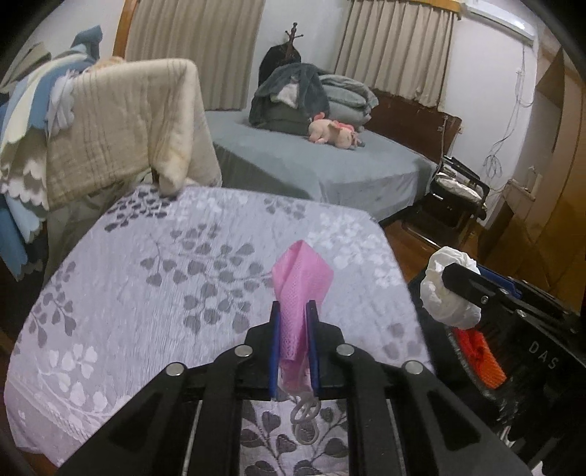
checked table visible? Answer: no
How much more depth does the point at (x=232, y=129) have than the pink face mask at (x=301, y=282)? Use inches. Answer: 41.3 inches
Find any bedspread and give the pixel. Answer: (x=176, y=278)
